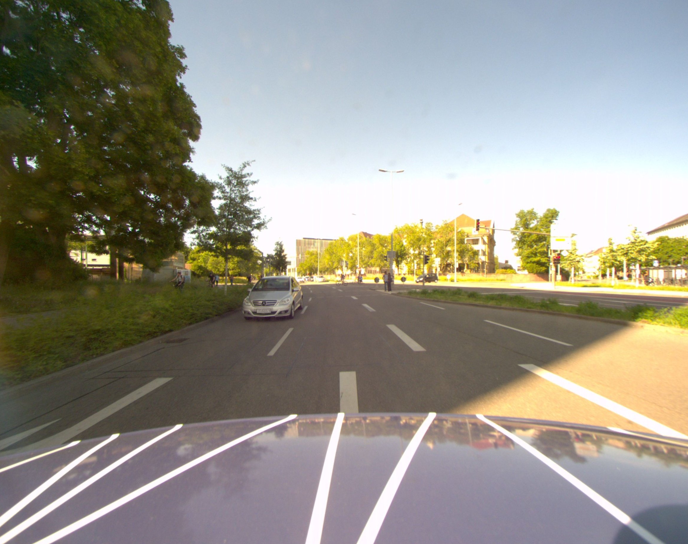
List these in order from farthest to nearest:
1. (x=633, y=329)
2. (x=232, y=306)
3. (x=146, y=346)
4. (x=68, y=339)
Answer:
(x=232, y=306) > (x=633, y=329) > (x=146, y=346) > (x=68, y=339)

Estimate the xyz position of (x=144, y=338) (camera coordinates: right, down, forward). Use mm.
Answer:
(-4604, 1539, 6164)

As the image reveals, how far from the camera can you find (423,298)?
611 inches

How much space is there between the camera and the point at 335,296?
20864 mm

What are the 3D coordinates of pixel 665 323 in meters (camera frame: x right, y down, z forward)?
(8.61, 1.38, 7.29)

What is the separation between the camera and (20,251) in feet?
56.0

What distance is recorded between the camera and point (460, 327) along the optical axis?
810 centimetres

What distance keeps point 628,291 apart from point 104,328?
2943cm

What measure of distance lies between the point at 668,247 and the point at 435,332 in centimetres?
11676

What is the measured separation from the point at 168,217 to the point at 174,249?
15.3ft

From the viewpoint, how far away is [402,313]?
11.2 meters

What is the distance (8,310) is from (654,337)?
2025 cm

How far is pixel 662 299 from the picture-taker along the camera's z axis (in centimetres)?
1452

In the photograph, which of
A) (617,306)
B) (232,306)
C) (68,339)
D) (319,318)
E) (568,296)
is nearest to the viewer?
(68,339)

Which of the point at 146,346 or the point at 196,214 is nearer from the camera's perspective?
the point at 146,346

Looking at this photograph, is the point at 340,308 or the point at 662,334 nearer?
the point at 662,334

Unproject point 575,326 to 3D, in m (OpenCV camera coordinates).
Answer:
(6.60, 1.55, 7.72)

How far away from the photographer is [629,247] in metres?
24.1

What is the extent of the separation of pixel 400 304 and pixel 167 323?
10.5 m

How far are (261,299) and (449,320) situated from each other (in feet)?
21.4

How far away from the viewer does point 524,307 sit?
1153 cm

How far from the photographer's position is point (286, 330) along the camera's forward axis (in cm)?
836

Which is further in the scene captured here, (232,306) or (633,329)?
(232,306)
